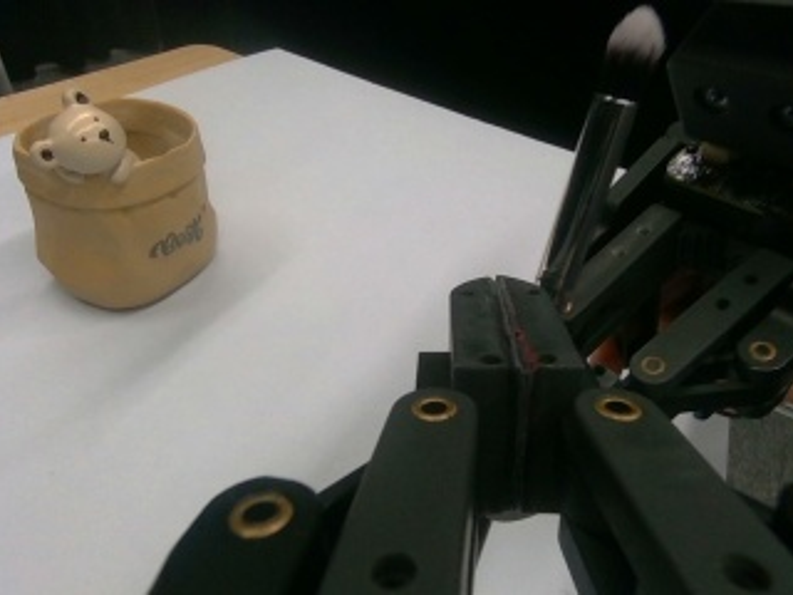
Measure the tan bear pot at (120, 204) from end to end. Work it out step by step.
Actual size ≈ 9.9 cm
Opposite edges: (96, 105), (146, 305)
Apparent size = sqrt((146 - 96)^2 + (305 - 105)^2) = 206 px
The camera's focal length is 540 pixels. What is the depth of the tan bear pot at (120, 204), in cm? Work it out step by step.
Depth = focal length * actual size / apparent size = 540 * 9.9 / 206 = 26.0 cm
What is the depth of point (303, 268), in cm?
32.0
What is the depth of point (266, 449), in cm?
23.0
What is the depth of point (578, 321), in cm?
14.6
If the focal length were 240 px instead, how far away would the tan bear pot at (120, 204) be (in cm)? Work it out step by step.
Depth = focal length * actual size / apparent size = 240 * 9.9 / 206 = 11.5 cm
